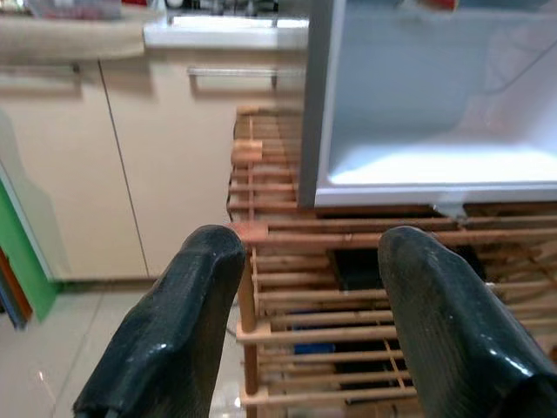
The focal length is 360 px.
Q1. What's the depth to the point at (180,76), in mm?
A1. 746 mm.

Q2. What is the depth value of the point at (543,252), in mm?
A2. 617 mm.

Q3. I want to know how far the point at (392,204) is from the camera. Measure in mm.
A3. 467 mm.

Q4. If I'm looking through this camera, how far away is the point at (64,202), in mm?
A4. 881 mm.

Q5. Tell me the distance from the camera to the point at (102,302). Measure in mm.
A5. 1033 mm.

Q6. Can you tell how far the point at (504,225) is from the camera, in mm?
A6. 456 mm.

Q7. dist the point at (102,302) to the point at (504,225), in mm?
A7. 1041 mm.

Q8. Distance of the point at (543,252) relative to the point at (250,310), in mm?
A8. 525 mm.

